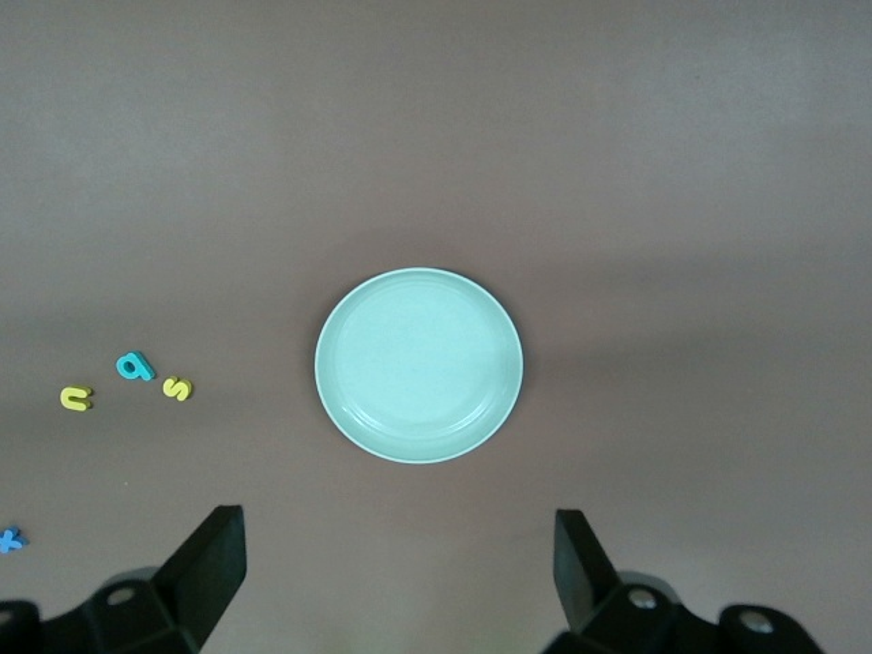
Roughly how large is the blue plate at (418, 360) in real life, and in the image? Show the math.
Physical size ≈ 20.0 cm
Edge pixels: (315, 365), (522, 365)
Size in the image = 522 - 315 = 207 px
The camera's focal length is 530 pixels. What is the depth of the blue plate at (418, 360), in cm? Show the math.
Distance = focal length * physical size / size in the image = 530 * 20.0 / 207 = 51.2 cm
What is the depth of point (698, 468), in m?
0.575
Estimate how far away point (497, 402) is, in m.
0.531
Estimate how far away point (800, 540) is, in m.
0.606
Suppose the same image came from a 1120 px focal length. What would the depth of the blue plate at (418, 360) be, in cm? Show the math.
Distance = focal length * physical size / size in the image = 1120 * 20.0 / 207 = 108.2 cm
